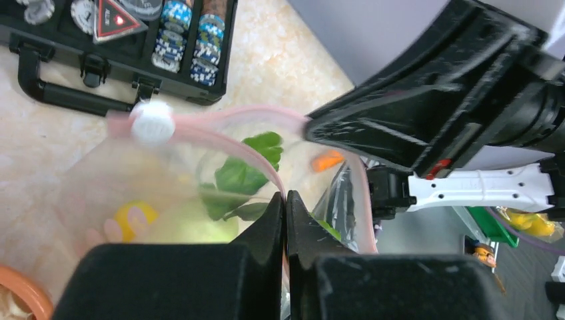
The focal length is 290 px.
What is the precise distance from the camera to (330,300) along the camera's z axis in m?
0.031

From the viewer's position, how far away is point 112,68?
14.40 inches

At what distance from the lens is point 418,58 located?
0.175 metres

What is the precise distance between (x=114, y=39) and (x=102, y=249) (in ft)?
1.432

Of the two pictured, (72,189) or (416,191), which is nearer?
(72,189)

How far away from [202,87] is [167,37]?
0.269 ft

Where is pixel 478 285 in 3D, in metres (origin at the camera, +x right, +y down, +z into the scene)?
(0.021, 0.013, 0.031)

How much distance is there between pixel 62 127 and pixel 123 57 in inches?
4.57

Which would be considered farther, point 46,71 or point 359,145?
point 46,71

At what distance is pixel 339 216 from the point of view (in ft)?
1.790

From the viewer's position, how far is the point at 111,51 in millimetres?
360

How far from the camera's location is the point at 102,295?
0.030 m

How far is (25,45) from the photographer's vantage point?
318 millimetres

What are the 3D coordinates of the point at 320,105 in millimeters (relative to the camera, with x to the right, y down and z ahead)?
(70, -118, 616)

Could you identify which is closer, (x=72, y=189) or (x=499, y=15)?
(x=499, y=15)

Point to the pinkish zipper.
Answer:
[200,131]

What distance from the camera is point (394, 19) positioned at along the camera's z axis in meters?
0.614

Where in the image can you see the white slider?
[152, 123]

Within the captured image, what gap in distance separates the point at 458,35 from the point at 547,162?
37.2 centimetres
